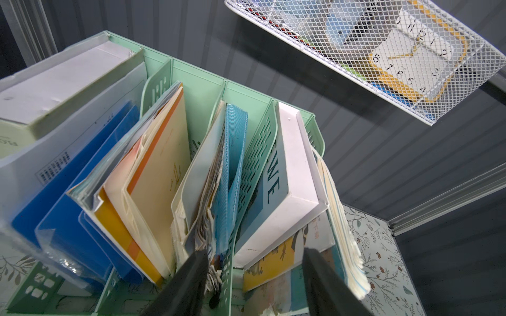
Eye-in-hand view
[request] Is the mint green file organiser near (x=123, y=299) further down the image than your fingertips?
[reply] yes
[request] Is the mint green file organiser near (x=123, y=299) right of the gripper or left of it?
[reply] left
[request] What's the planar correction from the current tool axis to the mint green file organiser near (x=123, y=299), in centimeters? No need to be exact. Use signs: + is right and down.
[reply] [-20, 22]
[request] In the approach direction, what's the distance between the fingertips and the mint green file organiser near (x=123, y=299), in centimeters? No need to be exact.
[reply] 9
